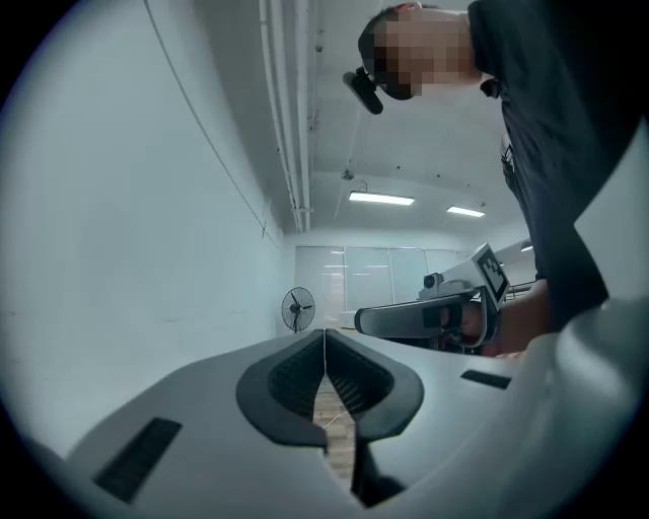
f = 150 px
### For this image, determine the depth of the standing fan at (298, 308).
a. 5.7m
b. 2.6m
c. 26.3m
d. 12.2m
b.

### For this image, determine the depth of the surface at (208, 141).
a. 1.0m
b. 0.7m
b.

### For this image, determine the depth of the surface at (215, 290).
a. 9.0m
b. 0.9m
c. 4.3m
d. 2.0m
b.

### For this image, determine the depth of the surface at (463, 235).
a. 2.4m
b. 3.8m
c. 1.5m
b.

### For this image, determine the depth of the surface at (309, 292).
a. 3.1m
b. 0.8m
c. 0.4m
d. 1.6m
a.

### For this image, determine the depth of the surface at (327, 125).
a. 2.0m
b. 4.1m
c. 2.9m
d. 1.4m
a.

### Depth estimate for the surface at (236, 173), please.
a. 0.6m
b. 0.3m
c. 1.1m
d. 2.0m
c.

### What's the camera depth reading for the surface at (281, 244)?
a. 1.8m
b. 3.2m
b.

